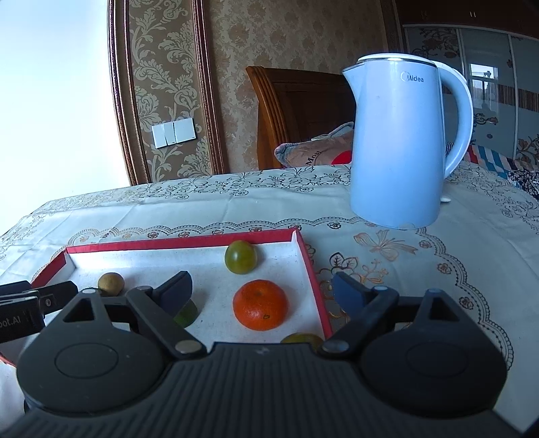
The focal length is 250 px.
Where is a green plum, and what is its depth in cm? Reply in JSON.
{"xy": [240, 257], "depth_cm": 24.7}
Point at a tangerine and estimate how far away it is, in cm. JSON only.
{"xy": [260, 304], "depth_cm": 18.1}
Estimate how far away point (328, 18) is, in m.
1.371
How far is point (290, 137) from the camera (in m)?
1.199
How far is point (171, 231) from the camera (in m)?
0.365
